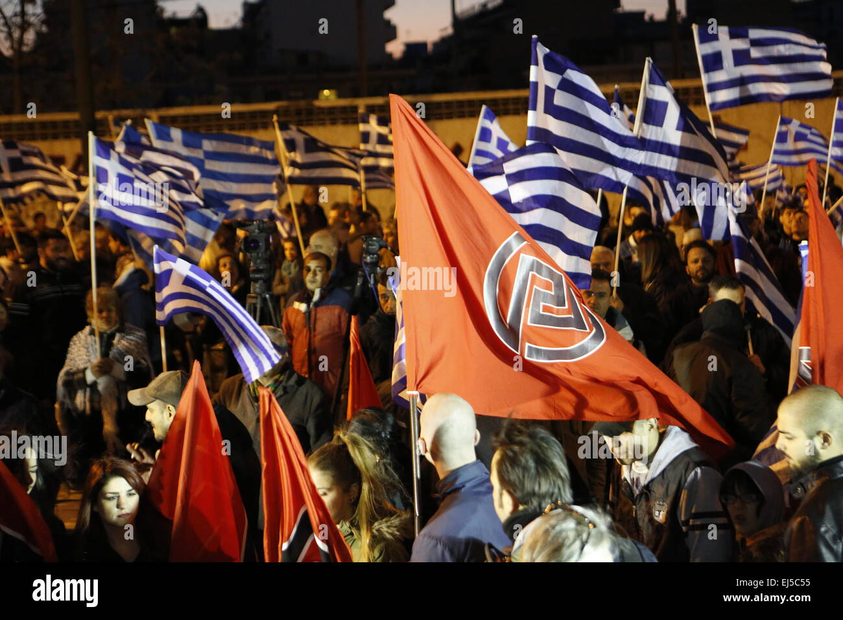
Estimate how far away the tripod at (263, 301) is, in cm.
765.6
